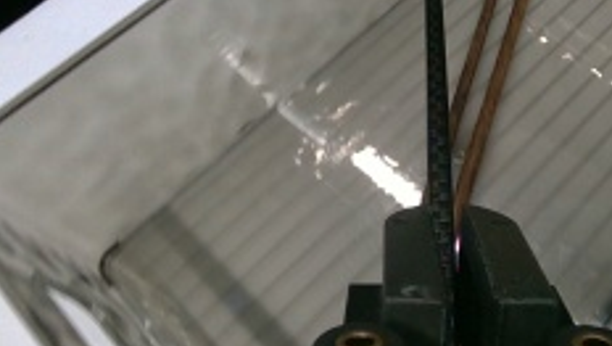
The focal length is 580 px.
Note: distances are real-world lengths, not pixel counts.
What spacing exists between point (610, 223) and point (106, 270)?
0.618 feet

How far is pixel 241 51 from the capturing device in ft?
0.716

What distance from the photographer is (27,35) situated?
0.305 m

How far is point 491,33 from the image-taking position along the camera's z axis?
240 millimetres

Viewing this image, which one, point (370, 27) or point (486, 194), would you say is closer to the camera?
point (486, 194)

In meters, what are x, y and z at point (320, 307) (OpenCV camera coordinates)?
(0.006, 0.048, 0.202)

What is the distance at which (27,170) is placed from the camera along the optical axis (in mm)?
189

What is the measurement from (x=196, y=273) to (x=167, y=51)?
80 millimetres

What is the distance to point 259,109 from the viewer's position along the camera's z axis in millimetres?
242

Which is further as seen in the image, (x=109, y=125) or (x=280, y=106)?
(x=280, y=106)

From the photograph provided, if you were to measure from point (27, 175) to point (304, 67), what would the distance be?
110 mm

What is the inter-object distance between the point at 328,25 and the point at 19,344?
170 mm

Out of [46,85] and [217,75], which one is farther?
[217,75]

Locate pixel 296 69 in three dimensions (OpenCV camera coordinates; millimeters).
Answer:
(-3, -42, 242)

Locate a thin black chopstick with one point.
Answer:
(433,51)

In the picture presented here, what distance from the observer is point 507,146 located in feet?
0.702

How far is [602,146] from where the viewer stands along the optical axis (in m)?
0.206

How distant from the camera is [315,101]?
0.244 meters
